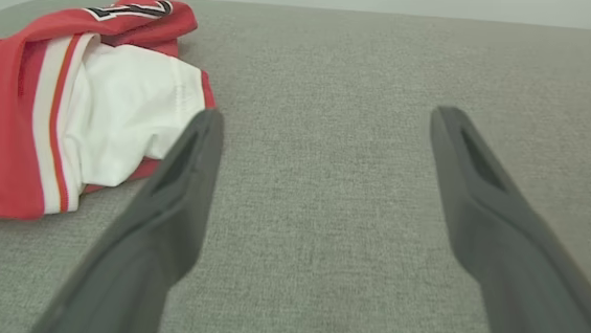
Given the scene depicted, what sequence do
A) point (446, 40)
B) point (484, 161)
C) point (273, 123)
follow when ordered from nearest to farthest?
point (484, 161) → point (273, 123) → point (446, 40)

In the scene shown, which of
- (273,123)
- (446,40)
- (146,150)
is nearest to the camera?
(146,150)

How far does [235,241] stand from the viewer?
0.248 meters

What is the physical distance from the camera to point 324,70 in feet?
1.199

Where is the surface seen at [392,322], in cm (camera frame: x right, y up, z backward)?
(4.2, -6.6, -22.3)

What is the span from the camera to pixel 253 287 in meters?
0.233

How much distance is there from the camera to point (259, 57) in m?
0.381

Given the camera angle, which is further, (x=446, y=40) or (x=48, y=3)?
(x=48, y=3)

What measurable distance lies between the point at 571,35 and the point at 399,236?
33.1 cm

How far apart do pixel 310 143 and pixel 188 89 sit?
77 mm

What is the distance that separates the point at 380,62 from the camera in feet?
1.245

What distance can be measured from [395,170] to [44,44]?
200 millimetres

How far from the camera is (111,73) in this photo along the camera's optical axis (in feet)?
0.934

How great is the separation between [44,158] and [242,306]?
11.9 cm

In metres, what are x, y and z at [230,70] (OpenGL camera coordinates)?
(-0.046, 0.069, -0.364)

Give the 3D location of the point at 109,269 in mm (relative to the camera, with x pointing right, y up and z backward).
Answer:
(-26, -14, -74)

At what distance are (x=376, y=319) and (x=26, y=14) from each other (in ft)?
1.499

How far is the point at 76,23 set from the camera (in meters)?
0.283

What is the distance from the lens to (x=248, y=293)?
0.231 metres

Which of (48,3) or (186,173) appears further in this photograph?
(48,3)

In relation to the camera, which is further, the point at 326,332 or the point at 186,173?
the point at 326,332

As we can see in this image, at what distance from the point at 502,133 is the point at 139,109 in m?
0.216

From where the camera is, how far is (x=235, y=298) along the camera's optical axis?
0.750ft
